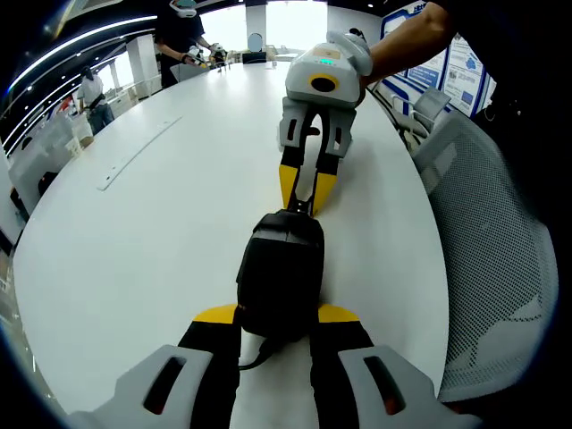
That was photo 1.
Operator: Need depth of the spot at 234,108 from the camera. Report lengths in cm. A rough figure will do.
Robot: Its depth is about 44 centimeters.
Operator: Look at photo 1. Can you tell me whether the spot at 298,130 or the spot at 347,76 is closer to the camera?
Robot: The spot at 347,76 is nearer the lens.
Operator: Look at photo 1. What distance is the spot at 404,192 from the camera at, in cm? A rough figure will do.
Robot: The spot at 404,192 sits about 25 centimeters away.
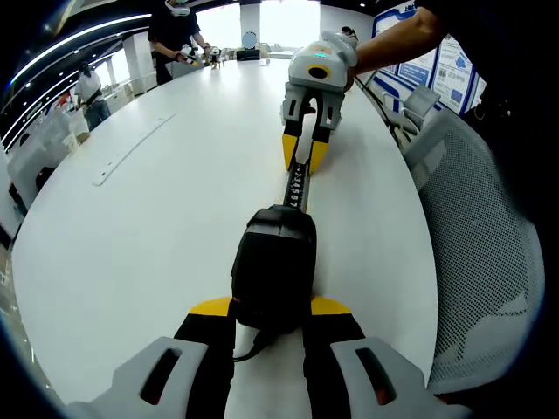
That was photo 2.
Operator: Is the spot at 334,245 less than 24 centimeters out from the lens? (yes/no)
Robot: Yes
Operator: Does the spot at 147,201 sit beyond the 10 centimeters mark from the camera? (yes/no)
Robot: Yes
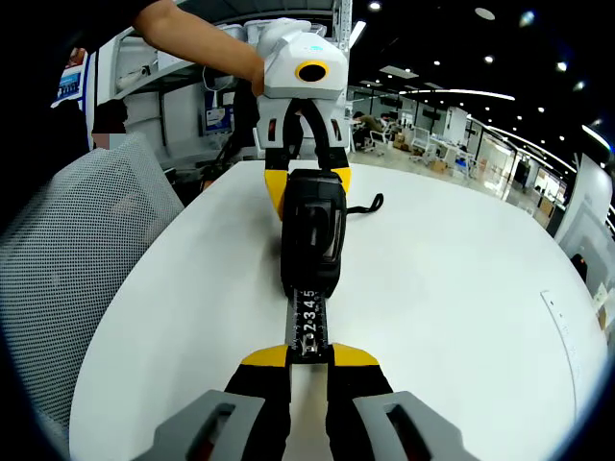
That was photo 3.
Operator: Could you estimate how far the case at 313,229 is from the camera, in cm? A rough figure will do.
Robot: I'd estimate 13 centimeters.
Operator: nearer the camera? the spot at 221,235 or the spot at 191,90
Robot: I'd say the spot at 221,235.
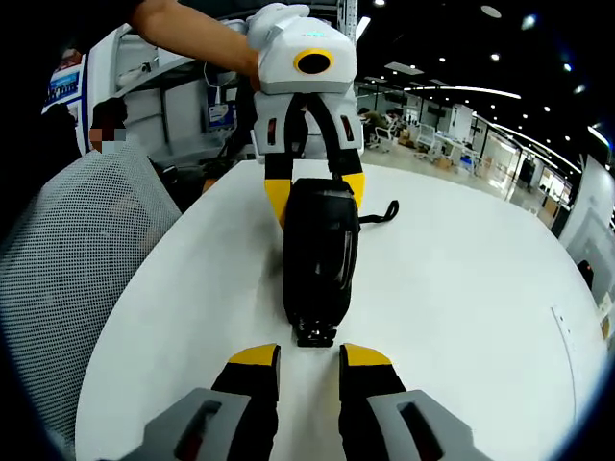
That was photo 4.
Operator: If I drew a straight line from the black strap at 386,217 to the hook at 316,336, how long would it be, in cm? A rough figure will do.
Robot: 19 centimeters or so.
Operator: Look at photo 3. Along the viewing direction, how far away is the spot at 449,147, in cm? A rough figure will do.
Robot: It's roughly 292 centimeters from the lens.
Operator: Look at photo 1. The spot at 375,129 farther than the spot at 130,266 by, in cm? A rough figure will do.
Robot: By about 21 centimeters.
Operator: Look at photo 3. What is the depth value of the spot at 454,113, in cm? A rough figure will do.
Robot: That's 334 centimeters.
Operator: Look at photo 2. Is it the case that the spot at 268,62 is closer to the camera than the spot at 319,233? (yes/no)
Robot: No
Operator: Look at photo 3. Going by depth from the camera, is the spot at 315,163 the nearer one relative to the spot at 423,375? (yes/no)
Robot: No
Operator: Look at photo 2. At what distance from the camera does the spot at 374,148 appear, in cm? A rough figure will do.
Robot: About 31 centimeters from the camera.
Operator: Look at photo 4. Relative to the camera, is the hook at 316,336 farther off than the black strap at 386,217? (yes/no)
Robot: No
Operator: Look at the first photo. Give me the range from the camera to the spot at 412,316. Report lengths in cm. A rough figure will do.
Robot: The depth is 14 centimeters.
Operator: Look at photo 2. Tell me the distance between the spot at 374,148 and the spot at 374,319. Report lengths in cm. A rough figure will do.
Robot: Close to 31 centimeters.
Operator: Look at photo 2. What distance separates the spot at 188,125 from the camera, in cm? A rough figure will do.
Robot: The camera is 36 centimeters from the spot at 188,125.
